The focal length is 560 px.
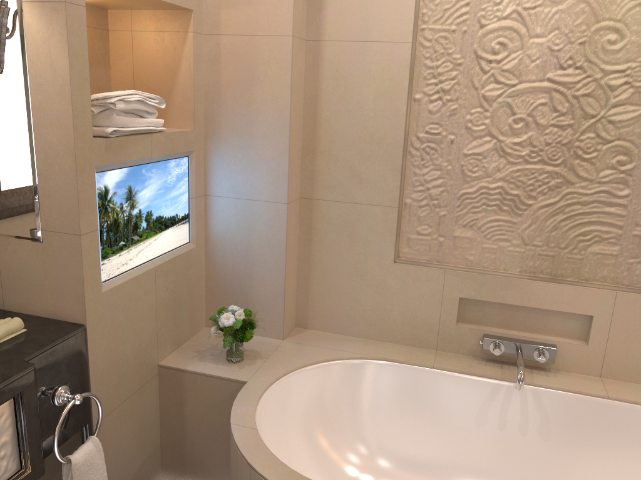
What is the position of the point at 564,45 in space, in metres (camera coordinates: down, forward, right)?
(-0.70, 1.99, 0.87)

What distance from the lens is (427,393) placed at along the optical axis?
222cm

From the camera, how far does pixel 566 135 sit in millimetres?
2053

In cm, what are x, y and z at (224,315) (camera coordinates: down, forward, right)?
(29, 211, -36)

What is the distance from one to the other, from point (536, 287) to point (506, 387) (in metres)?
0.41

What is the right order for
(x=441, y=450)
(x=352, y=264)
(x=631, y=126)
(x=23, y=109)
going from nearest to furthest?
1. (x=23, y=109)
2. (x=631, y=126)
3. (x=441, y=450)
4. (x=352, y=264)

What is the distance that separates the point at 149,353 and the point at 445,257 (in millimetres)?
1224

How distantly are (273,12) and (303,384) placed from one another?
1.43 m

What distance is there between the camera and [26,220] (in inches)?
65.7

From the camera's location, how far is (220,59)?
2180 mm

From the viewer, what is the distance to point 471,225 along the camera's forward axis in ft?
7.30

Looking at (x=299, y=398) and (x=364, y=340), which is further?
(x=364, y=340)

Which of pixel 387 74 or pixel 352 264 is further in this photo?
pixel 352 264

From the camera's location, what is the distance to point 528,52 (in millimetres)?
2027

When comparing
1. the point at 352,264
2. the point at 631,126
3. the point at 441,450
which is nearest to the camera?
the point at 631,126

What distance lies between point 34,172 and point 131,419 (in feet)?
3.08

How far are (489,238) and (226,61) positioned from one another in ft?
4.12

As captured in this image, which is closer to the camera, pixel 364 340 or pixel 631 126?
pixel 631 126

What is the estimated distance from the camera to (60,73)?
60.0 inches

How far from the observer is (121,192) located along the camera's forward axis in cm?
182

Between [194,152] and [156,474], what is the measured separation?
1300 millimetres

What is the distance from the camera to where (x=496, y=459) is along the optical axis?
2113 mm

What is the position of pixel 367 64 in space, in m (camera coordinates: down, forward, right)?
(-0.69, 2.17, 0.18)
